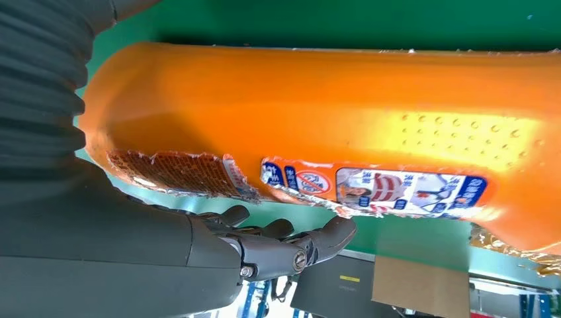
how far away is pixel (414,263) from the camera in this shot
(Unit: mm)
Around 738 mm
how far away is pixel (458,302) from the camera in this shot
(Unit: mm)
Around 677 mm
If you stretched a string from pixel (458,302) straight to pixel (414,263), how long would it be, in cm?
Around 12 cm
